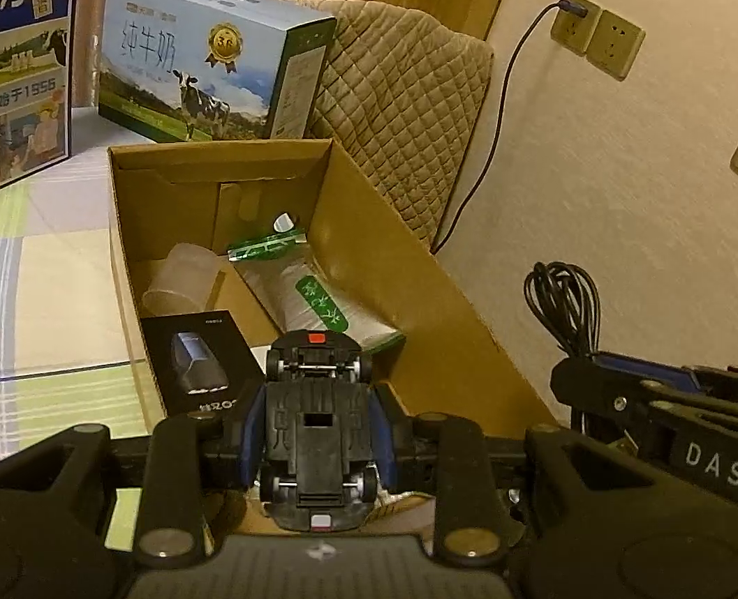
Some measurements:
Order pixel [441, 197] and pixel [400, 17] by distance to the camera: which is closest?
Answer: Pixel [400, 17].
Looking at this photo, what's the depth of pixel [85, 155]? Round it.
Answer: Around 55 cm.
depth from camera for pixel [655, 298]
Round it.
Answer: Around 69 cm.
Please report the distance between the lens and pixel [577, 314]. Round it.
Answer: Around 21 cm.
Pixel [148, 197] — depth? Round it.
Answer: Around 41 cm.
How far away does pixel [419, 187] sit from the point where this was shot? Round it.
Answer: Around 95 cm.
